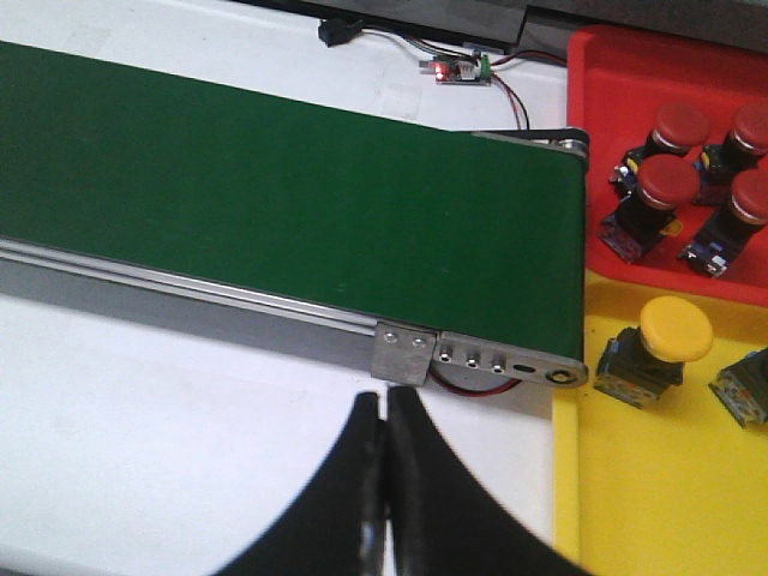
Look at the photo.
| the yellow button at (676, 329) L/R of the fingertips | right |
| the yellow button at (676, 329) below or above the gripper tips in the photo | above |
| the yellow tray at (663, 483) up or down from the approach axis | down |
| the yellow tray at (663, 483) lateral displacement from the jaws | right: 6.2 in |
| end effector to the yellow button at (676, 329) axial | 7.3 in |
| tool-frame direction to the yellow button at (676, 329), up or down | down |
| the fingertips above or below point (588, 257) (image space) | below |
